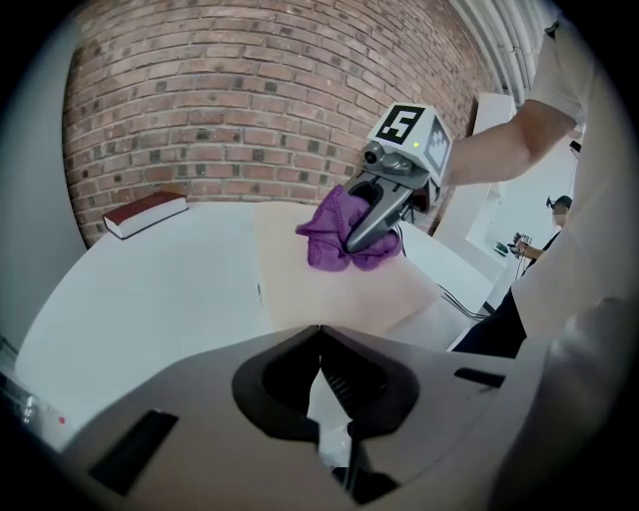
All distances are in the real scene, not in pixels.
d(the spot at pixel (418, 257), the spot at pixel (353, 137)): 54.4 centimetres.
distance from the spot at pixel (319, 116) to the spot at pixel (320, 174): 22.7 centimetres.
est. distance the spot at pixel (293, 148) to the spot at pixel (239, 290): 52.8 centimetres.
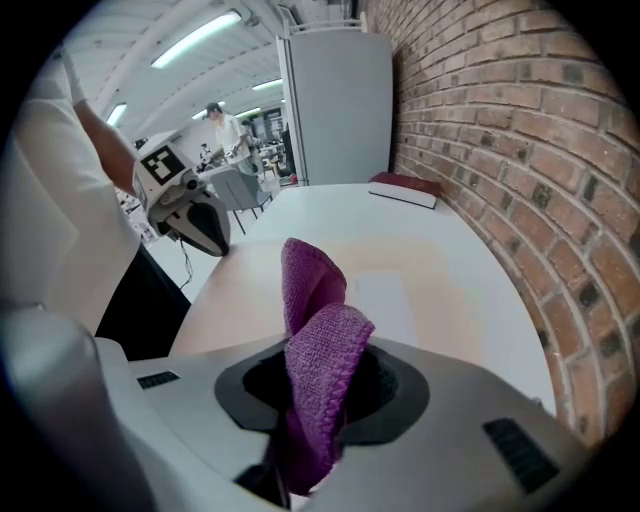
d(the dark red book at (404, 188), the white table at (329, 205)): 24.0 centimetres.
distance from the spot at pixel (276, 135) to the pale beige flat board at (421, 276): 537.6 centimetres.
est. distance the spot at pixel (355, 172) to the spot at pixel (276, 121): 459.9 centimetres.
